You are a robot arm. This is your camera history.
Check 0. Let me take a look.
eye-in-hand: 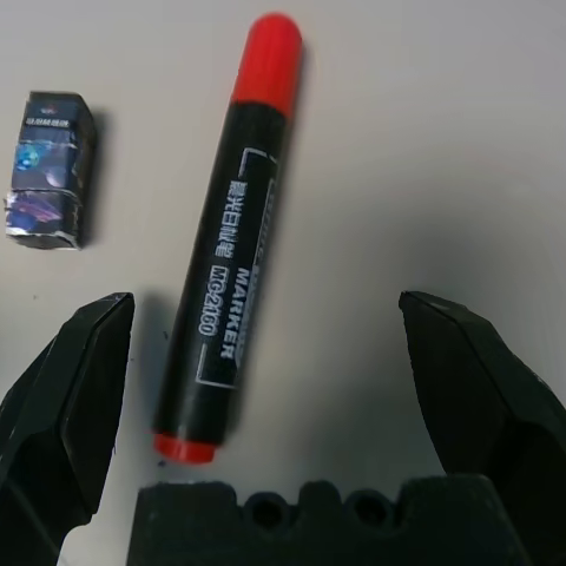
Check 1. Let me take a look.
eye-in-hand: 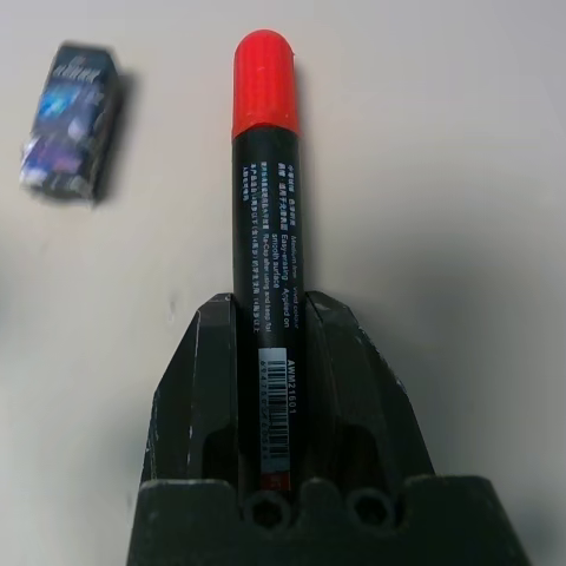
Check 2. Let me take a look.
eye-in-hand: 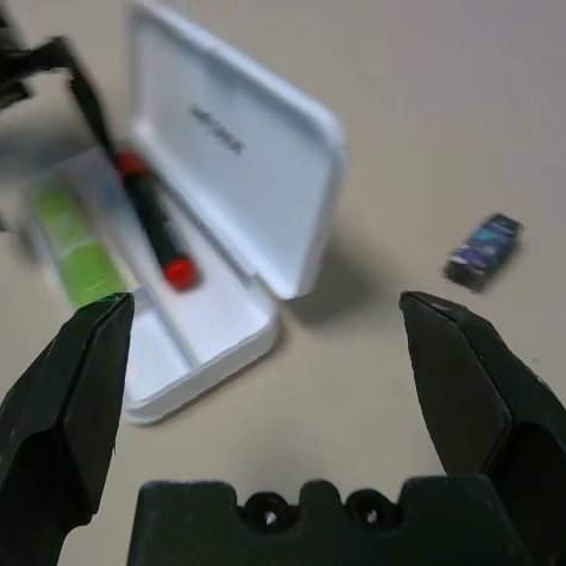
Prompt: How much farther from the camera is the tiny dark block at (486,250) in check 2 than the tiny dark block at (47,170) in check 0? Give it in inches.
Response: 4 inches

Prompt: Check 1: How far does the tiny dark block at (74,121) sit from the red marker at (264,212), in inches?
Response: 2 inches

